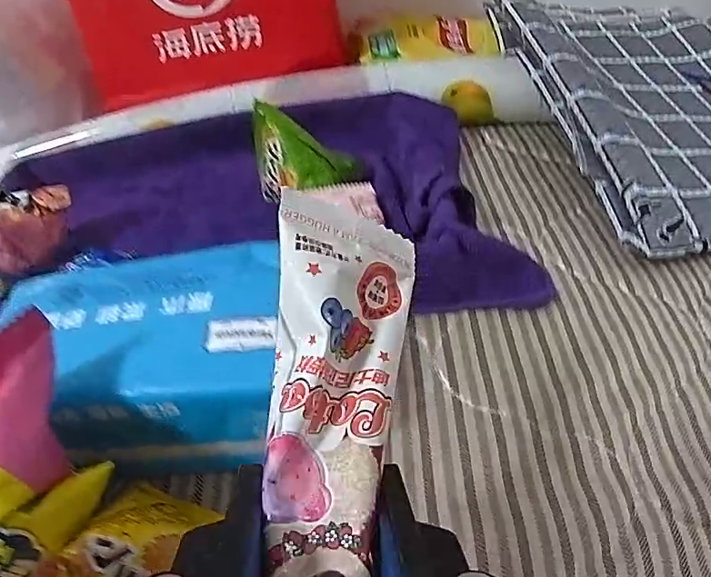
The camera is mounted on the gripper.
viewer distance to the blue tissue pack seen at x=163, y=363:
19.3cm.
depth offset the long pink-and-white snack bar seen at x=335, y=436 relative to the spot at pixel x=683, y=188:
-19.9cm.
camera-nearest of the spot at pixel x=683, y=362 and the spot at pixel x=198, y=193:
The spot at pixel x=683, y=362.
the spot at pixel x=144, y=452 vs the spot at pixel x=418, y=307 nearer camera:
The spot at pixel x=144, y=452.
